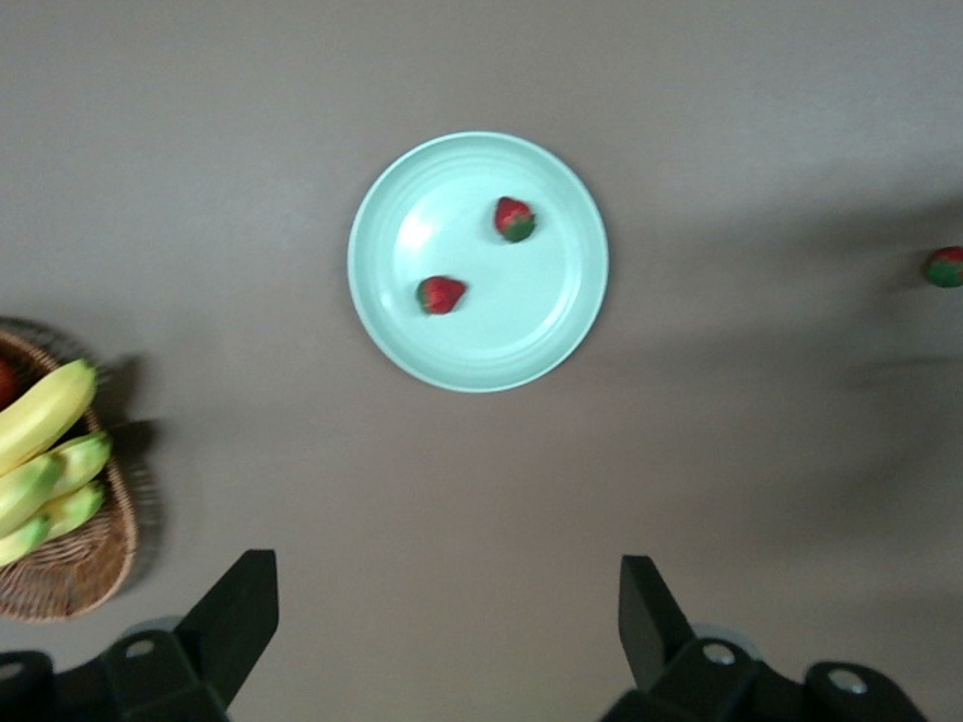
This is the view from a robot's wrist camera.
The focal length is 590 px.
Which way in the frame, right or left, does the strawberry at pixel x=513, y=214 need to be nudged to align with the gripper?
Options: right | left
left
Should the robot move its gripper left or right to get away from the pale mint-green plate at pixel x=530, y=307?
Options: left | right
left
